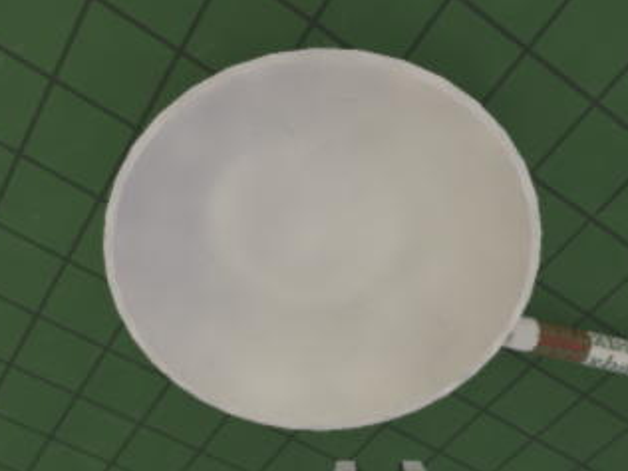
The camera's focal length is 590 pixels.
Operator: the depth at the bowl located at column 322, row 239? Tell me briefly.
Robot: The bowl located at column 322, row 239 sits about 23.7 centimeters away.
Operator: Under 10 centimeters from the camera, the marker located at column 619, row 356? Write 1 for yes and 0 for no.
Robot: 0
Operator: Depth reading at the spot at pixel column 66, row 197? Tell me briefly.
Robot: 23.0 centimeters or so.
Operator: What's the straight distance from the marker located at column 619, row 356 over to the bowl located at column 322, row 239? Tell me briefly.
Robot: Looks like 13.7 centimeters.
